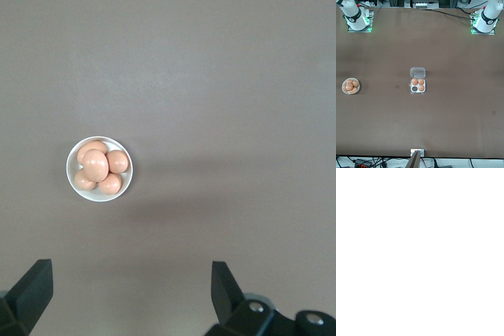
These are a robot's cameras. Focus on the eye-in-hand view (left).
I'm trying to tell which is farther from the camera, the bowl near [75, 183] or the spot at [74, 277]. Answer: spot at [74, 277]
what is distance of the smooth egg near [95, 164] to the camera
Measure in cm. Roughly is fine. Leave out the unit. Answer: 46
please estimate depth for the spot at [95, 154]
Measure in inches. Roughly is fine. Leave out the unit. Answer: 18
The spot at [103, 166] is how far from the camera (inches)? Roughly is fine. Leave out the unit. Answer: 18
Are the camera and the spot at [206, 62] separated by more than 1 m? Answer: No
